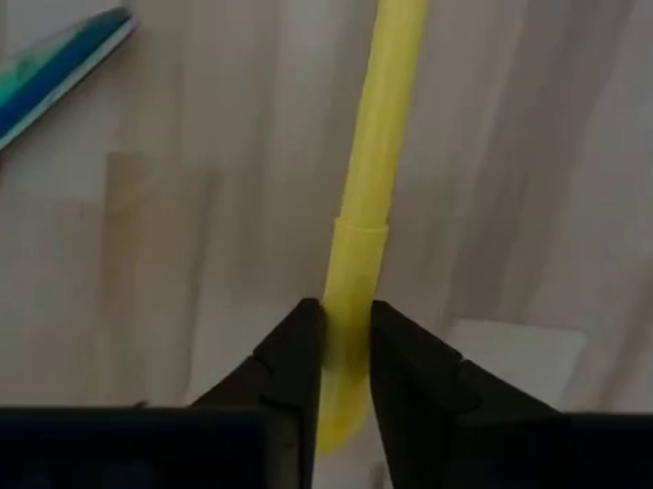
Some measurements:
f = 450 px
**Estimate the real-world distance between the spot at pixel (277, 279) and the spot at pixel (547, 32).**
around 8.9 centimeters

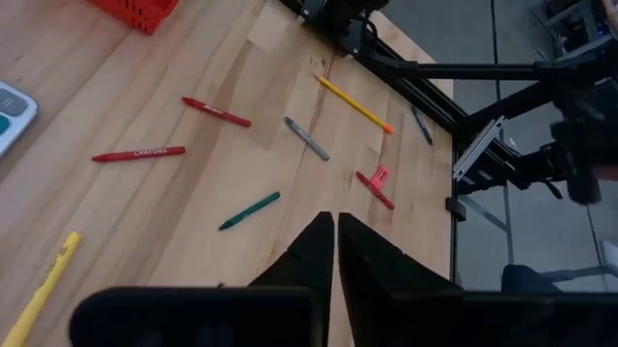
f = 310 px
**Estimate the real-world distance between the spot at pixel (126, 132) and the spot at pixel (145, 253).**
around 12.7 centimeters

